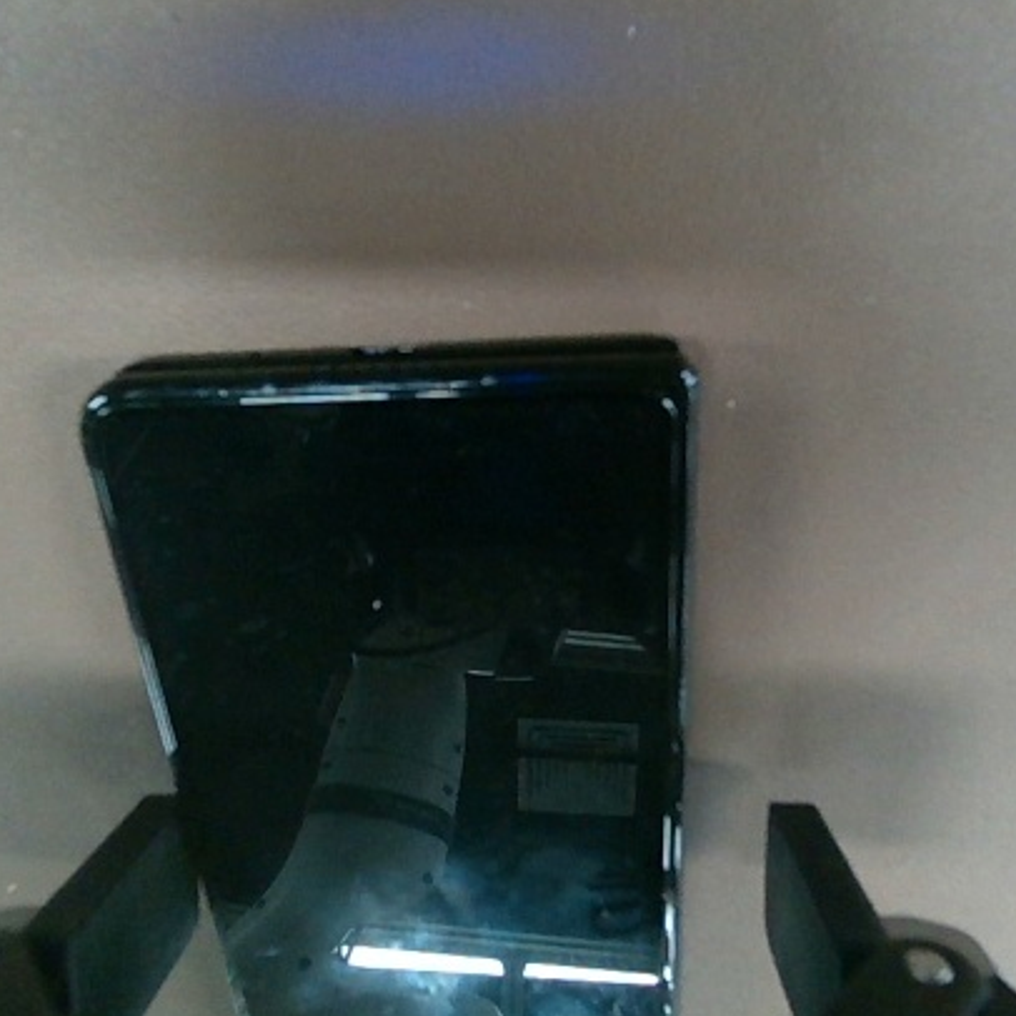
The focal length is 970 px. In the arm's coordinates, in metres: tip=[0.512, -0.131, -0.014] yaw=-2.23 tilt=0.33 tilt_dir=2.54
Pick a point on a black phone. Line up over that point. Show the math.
Black phone: pixel (409, 619)
Spot straight below the gripper: (490, 824)
Gap right in the image ≈ -0.007 m
Gap up in the image ≈ 0.055 m
Image right, in the arm's axes = (cos(yaw), sin(yaw)) = (cos(-2.23), sin(-2.23)) = (-0.612, -0.790)
Image up, in the arm's axes = (-sin(yaw), cos(yaw)) = (0.790, -0.612)
Move = gap right × image right + gap up × image up = -0.007 × (-0.612, -0.790) + 0.055 × (0.790, -0.612) = (0.048, -0.028) m
Target = tip + move = (0.512, -0.131) + (0.048, -0.028) = (0.560, -0.159) m
Distance to move = √(0.048² + (-0.028)²) = 0.056 m
Lined up to begin with (within 0.02 m)? 0.056 ≥ 0.02, so no
